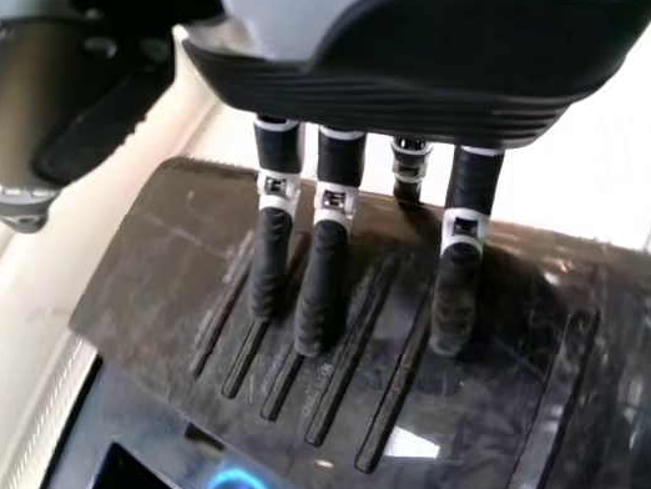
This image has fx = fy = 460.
1. How far off is the spot at pixel (650, 452) from whoever took this picture?
The spot at pixel (650, 452) lies at roughly 9.2 cm from the camera.
2. Of the spot at pixel (591, 469) and the spot at pixel (348, 300), which lies nearer to the camera?
Out of the spot at pixel (591, 469) and the spot at pixel (348, 300), closest to the camera is the spot at pixel (591, 469).
3. So how far away from us is the spot at pixel (521, 361) in this picture?
Looking through the camera, the spot at pixel (521, 361) is about 11.9 cm away.
